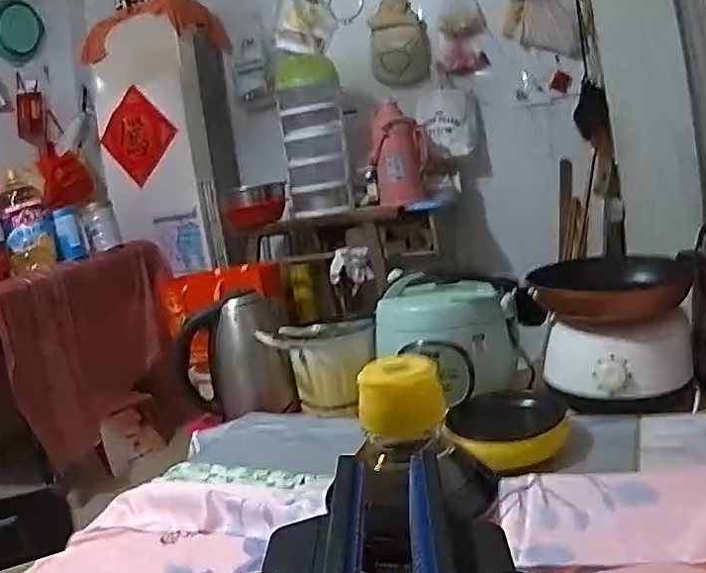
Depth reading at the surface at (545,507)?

From the viewpoint of this photo, the surface at (545,507) is 0.53 m away.

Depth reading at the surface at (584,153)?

From the viewpoint of this photo, the surface at (584,153) is 2.21 m away.

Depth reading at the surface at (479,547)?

From the viewpoint of this photo, the surface at (479,547) is 0.09 m away.

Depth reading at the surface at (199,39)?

From the viewpoint of this photo, the surface at (199,39) is 2.45 m away.

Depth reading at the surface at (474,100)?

From the viewpoint of this photo, the surface at (474,100) is 2.31 m away.

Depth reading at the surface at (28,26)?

From the viewpoint of this photo, the surface at (28,26) is 2.67 m away.

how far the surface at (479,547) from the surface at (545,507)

The vector from the surface at (479,547) to the surface at (545,507) has a length of 0.50 m.

